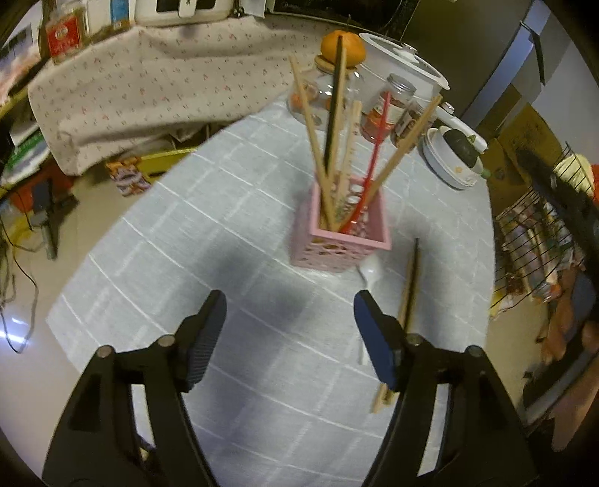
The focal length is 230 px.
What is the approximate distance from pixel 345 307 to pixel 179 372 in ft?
0.762

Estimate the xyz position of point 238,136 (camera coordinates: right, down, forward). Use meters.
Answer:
(-0.085, -0.167, 0.350)

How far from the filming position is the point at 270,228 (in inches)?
11.37

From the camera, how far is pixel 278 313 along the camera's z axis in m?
0.245

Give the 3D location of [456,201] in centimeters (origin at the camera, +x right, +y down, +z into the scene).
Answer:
(37.7, -7.8, 41.5)

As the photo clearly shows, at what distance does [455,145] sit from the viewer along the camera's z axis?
36.7 cm

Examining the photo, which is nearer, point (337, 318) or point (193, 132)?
point (337, 318)

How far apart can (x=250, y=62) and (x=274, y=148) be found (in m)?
0.318

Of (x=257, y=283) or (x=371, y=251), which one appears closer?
(x=371, y=251)

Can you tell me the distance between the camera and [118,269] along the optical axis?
220mm

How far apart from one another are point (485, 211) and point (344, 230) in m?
0.496

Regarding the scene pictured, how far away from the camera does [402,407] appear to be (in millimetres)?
45

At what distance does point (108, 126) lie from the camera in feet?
1.195

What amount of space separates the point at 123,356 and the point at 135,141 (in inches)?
22.49

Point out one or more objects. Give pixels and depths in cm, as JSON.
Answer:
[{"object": "pink perforated plastic holder", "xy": [342, 240], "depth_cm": 18.9}, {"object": "pale grey checked cloth", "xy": [194, 232], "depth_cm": 26.4}, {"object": "black chopstick", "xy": [334, 109], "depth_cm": 17.8}, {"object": "dark green squash", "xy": [462, 147], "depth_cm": 36.1}, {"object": "white plastic spoon", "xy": [368, 274], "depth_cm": 28.6}, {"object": "white lidded pot", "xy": [404, 67], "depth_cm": 31.5}]

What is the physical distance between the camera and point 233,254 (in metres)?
0.263

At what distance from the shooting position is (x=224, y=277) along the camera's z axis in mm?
249
